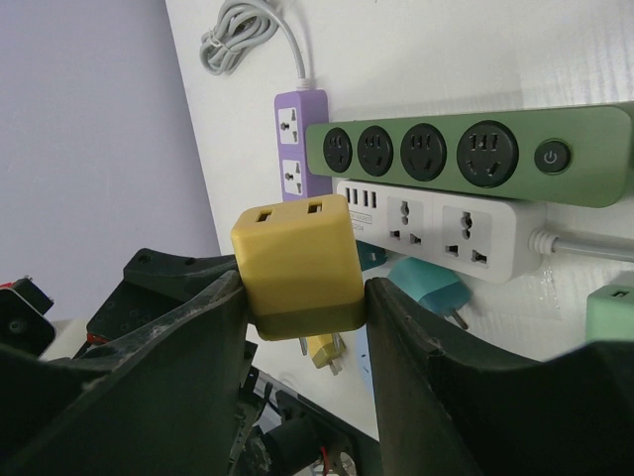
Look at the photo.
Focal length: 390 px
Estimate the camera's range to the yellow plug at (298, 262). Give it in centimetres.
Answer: about 12.6 cm
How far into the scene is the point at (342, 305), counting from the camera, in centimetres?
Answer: about 13.1 cm
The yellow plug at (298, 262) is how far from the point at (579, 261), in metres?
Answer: about 0.173 m
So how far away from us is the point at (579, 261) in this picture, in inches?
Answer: about 8.3 in
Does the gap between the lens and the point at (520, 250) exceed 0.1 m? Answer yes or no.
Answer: yes
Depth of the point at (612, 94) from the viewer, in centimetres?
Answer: about 18.4 cm
